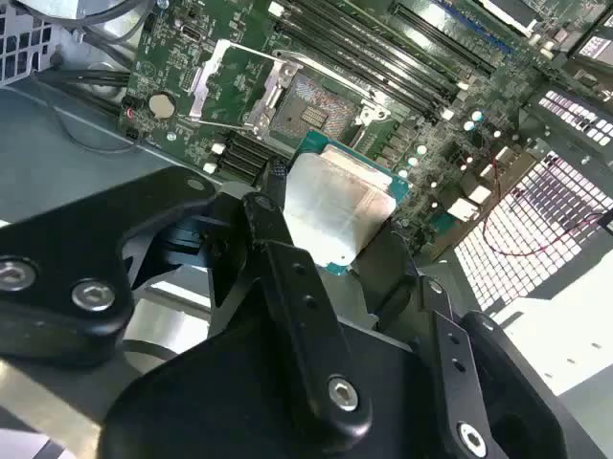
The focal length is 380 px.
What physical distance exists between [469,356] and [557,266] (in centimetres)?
19.7

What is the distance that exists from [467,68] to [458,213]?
0.118 meters

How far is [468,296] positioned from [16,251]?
0.300 m

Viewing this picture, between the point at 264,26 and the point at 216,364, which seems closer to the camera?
the point at 216,364

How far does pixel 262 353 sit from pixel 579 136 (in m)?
0.277

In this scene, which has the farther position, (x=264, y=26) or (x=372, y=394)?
(x=264, y=26)

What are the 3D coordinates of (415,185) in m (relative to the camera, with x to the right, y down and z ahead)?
(0.101, -0.038, 0.347)

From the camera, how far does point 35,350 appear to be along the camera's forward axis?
0.055 m

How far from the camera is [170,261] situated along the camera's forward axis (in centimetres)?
10.0

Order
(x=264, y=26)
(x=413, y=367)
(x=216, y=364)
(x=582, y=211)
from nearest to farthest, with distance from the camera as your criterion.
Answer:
(x=216, y=364) → (x=413, y=367) → (x=582, y=211) → (x=264, y=26)

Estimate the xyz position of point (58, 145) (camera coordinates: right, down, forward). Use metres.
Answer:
(-0.179, -0.060, 0.274)

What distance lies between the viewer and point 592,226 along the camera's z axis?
9.09 inches

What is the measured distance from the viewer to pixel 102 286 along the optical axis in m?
0.062

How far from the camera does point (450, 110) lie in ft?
0.957

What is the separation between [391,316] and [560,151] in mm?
237

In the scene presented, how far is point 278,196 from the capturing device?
127 millimetres

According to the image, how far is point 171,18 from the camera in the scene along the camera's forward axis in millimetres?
273

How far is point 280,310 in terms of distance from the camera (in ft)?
0.243

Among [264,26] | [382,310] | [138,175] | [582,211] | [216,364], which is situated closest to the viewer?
[216,364]

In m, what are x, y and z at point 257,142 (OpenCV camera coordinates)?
(-0.041, -0.073, 0.325)

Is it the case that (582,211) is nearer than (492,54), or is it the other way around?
(582,211)

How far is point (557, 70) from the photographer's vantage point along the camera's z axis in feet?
0.730
